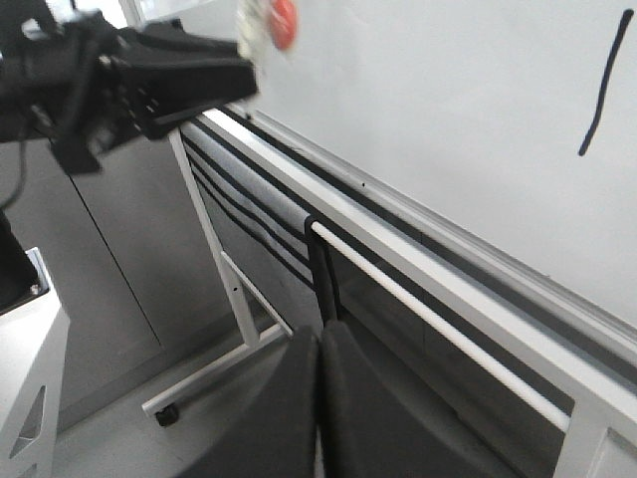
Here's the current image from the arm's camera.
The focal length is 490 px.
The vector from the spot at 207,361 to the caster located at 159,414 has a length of 0.166 m.
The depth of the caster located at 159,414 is 1.204 m.
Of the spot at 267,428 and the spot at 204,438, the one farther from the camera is the spot at 204,438.
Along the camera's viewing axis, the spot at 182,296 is 1.172 m out.
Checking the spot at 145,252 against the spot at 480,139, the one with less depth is the spot at 480,139.
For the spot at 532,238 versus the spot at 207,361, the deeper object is the spot at 207,361.
